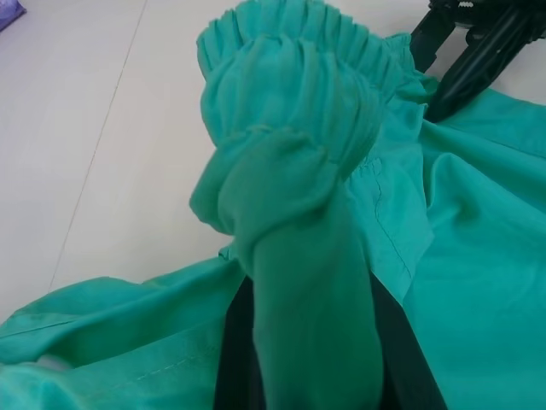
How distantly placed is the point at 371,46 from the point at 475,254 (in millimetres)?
112

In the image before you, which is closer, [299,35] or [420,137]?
[299,35]

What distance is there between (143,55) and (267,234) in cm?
34.8

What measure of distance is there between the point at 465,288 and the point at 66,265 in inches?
9.95

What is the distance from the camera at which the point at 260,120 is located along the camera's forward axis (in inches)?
2.79

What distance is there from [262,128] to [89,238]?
22.7cm

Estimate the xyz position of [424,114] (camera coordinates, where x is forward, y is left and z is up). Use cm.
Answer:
(18.8, -8.5, 5.2)

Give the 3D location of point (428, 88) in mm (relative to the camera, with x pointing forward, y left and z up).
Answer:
(202, -94, 72)

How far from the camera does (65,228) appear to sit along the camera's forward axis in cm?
25.7

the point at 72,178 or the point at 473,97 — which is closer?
the point at 473,97

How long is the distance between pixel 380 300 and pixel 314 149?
0.112 ft

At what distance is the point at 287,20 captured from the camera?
8.4 cm

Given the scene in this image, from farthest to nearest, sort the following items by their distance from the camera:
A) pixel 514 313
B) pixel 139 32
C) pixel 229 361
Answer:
pixel 139 32 → pixel 514 313 → pixel 229 361

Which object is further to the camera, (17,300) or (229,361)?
(17,300)

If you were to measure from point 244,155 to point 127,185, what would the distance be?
22.5 centimetres

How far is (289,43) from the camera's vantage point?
0.08 m

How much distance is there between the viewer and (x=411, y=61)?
0.688 feet

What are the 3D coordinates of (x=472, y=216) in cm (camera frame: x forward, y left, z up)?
(15.8, -9.4, -0.5)

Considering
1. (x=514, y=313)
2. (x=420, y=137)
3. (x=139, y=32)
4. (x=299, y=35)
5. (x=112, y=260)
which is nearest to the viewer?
(x=299, y=35)

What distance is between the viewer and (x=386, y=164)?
0.503 feet

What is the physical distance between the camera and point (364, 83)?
3.45 inches

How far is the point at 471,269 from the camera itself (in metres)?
0.15

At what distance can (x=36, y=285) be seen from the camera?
0.24m
